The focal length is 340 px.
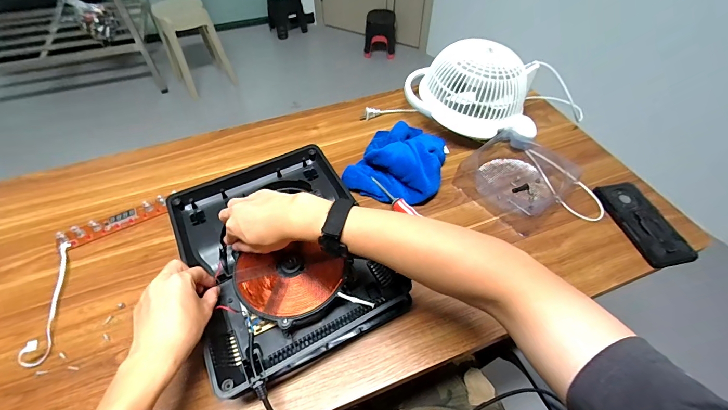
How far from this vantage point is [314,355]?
1.531ft

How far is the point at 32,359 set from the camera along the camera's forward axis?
455 mm

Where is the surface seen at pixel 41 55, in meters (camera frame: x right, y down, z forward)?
(-1.852, -0.858, 1.967)

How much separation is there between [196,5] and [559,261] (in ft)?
7.27

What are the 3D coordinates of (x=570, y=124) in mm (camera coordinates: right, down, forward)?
(475, -185, 790)

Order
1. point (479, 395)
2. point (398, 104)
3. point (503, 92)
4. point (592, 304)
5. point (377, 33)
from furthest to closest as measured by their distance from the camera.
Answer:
point (377, 33)
point (398, 104)
point (503, 92)
point (479, 395)
point (592, 304)

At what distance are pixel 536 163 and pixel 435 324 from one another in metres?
0.41

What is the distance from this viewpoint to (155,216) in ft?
2.00

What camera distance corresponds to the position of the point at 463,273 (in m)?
0.33

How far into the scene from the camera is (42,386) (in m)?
0.44

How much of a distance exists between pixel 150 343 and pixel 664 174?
0.79 meters

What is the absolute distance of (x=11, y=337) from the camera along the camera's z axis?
0.48m

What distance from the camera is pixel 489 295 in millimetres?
315

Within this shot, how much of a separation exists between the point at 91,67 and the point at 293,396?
257.6 cm

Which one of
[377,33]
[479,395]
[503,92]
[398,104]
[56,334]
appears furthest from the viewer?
[377,33]

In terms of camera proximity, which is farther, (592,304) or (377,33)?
(377,33)

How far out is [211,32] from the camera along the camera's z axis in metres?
2.02

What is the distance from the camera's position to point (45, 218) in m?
0.61

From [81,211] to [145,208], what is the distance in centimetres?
12.5

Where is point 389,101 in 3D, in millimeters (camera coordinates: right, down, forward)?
(62, -253, 841)

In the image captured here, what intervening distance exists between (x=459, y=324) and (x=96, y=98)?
2485mm

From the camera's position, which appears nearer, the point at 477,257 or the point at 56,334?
the point at 477,257

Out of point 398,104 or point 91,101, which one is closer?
point 398,104
